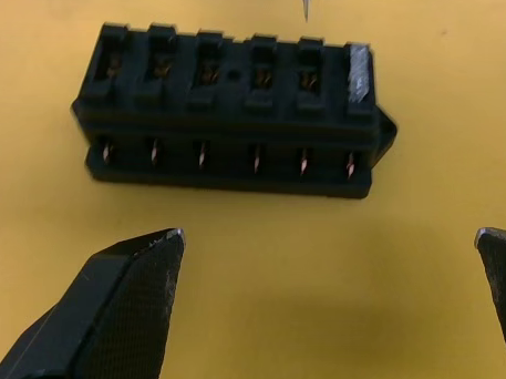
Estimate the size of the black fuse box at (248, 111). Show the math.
Physical size ≈ 10.1 cm
Opposite edges: (76, 99), (391, 121)
Size in pixels = √((391 − 76)² + (121 − 99)²) = 316 px
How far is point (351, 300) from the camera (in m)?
0.12
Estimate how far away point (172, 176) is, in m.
0.14
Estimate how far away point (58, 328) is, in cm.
6.0
